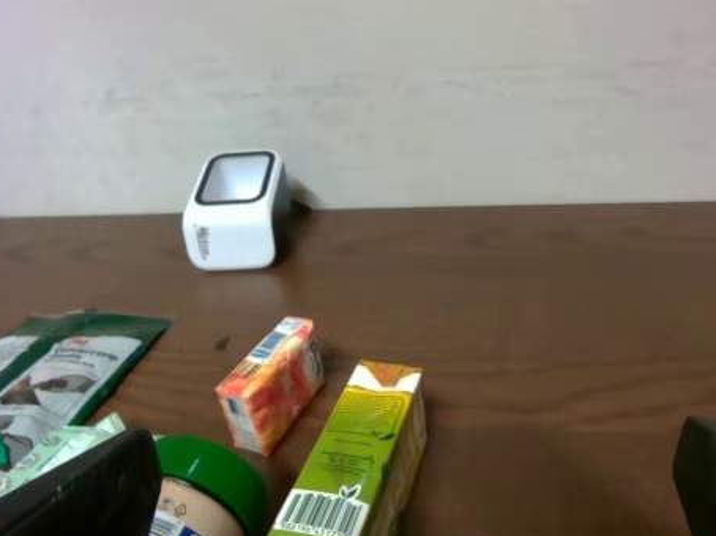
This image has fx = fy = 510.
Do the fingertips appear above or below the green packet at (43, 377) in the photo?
below

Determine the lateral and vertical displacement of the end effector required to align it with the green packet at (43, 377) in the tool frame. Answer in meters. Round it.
left: 0.26 m / down: 0.14 m

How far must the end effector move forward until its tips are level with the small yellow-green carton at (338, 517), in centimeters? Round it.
8 cm

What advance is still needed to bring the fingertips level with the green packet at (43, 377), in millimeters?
223 mm

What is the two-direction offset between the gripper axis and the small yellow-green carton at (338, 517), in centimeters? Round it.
left: 3 cm / down: 10 cm

